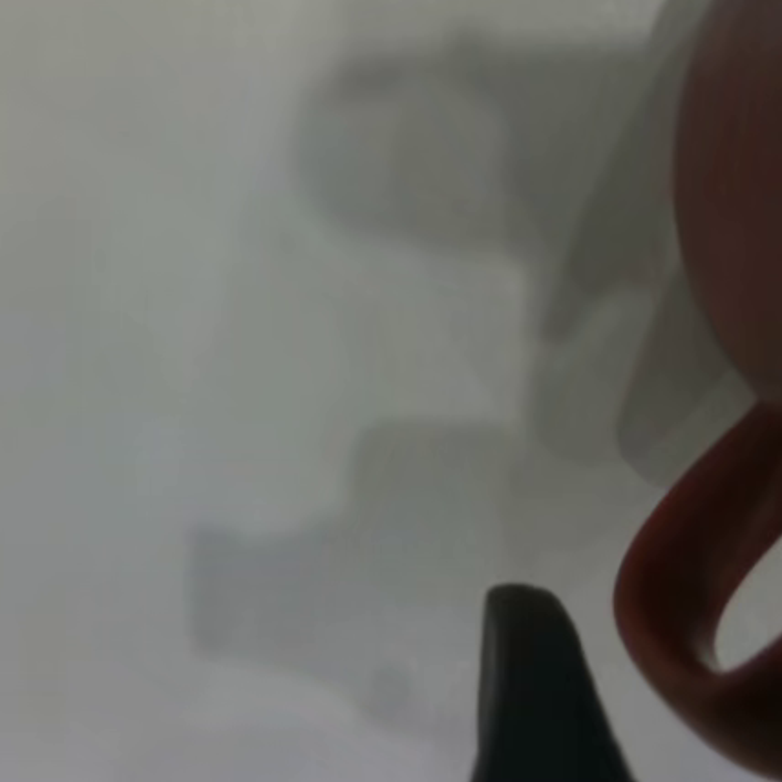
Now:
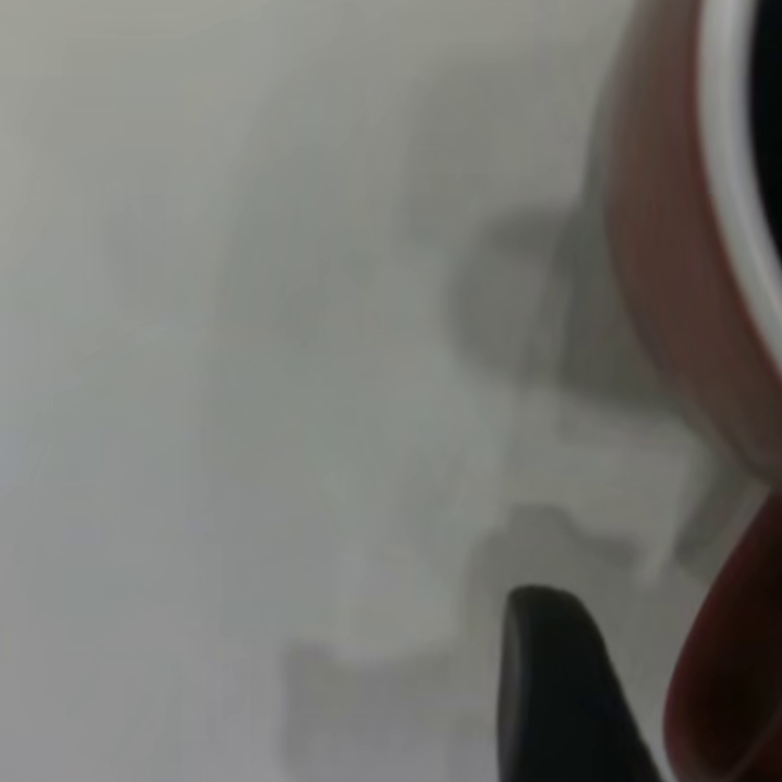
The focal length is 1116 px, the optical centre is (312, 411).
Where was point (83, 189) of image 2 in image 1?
out of view
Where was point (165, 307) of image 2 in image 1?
out of view
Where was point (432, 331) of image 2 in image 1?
out of view
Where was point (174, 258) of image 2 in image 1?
out of view
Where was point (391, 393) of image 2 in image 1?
out of view
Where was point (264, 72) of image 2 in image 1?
out of view
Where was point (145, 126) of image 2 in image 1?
out of view
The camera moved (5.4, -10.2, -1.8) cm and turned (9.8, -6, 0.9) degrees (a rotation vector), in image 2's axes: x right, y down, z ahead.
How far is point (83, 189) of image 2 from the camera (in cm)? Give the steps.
Same point in image 1: out of view, so can't triangulate
Estimated depth ≈ 21.0 cm
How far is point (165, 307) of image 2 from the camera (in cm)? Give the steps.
Same point in image 1: out of view, so can't triangulate
Estimated depth ≈ 20.7 cm
